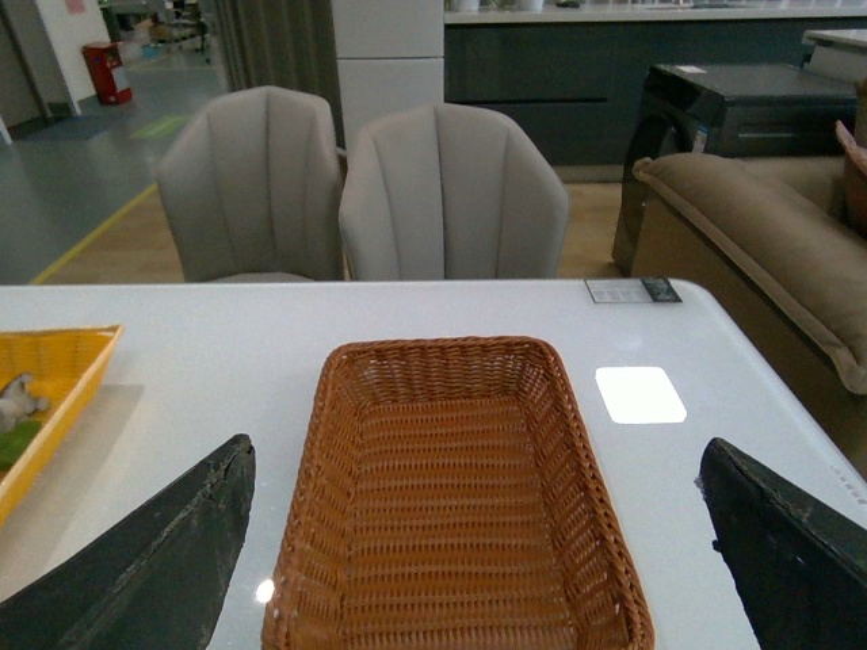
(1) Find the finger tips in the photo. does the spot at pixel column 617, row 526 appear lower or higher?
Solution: lower
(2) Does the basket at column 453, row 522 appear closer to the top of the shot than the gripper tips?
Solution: no
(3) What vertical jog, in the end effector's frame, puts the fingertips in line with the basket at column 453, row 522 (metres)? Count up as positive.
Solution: -0.309
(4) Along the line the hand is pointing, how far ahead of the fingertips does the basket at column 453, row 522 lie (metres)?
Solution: 0.246
